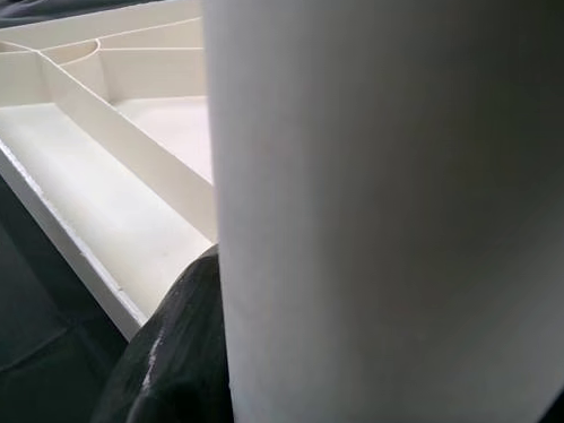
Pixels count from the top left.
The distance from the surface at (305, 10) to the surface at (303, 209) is 21mm.
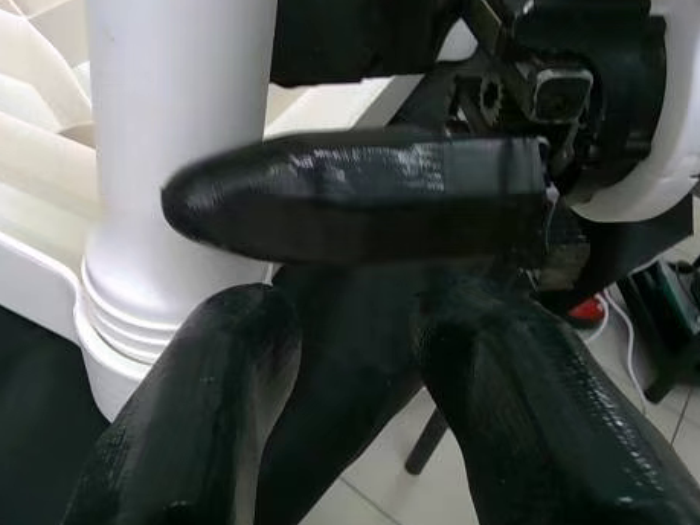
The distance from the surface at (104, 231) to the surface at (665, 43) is 137mm.
